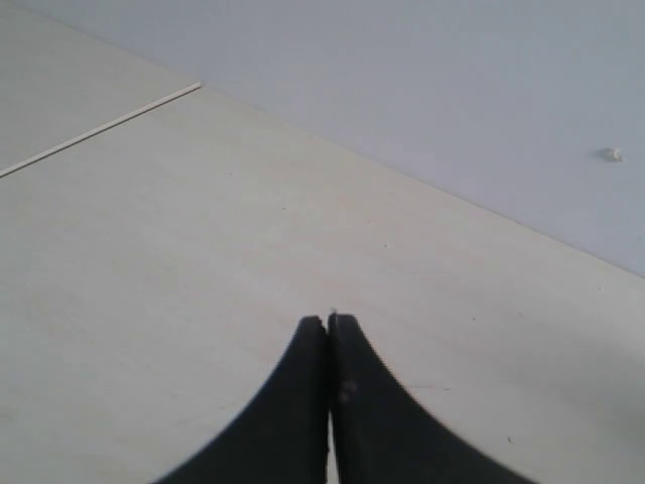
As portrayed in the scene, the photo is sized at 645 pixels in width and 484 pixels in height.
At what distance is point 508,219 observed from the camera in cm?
64.6

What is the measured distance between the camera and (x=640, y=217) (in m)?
0.587

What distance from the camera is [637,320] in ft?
1.793

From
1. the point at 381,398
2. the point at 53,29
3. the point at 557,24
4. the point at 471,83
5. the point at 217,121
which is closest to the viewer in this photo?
the point at 381,398

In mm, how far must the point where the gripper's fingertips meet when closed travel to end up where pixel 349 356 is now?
27

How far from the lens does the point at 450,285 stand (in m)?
0.488

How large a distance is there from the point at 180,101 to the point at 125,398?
0.427m

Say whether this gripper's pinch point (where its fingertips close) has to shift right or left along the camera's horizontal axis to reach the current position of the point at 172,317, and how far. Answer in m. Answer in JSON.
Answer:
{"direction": "left", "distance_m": 0.106}

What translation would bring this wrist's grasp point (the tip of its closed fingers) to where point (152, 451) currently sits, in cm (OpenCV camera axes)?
(-9.4, 9.5, 15.5)

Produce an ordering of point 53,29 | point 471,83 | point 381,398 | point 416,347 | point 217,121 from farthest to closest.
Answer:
point 53,29
point 217,121
point 471,83
point 416,347
point 381,398

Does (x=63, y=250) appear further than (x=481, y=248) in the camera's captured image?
No

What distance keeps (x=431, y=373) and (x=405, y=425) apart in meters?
0.334

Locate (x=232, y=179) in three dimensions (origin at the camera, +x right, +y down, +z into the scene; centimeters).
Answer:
(-9.3, -4.2, 51.9)

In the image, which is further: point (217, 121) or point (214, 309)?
point (217, 121)

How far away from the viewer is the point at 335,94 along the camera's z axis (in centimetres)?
62.4

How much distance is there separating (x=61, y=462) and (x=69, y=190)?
0.790ft

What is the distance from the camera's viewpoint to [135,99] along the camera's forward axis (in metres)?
0.597

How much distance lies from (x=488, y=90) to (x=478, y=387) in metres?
0.332

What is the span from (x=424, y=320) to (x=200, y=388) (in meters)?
0.206

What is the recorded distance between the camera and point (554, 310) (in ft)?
1.674

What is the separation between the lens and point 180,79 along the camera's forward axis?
0.686 meters

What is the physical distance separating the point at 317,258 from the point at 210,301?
118 millimetres

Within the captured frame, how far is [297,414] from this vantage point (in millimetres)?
75

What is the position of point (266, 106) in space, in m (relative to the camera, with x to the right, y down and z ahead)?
(-0.073, -0.152, 0.668)

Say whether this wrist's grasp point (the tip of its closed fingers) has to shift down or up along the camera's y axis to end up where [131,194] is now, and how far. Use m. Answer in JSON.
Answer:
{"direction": "up", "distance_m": 0.055}

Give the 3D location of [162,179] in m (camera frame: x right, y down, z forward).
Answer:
(-0.153, -0.038, 0.481)

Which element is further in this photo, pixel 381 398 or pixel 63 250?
pixel 63 250
